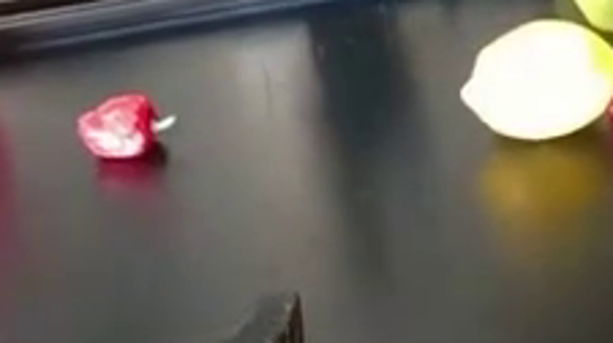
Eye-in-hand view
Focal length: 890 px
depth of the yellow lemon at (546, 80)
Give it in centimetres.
Around 38.5 centimetres.
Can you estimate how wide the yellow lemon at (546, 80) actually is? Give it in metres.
I'd put it at 0.059 metres.
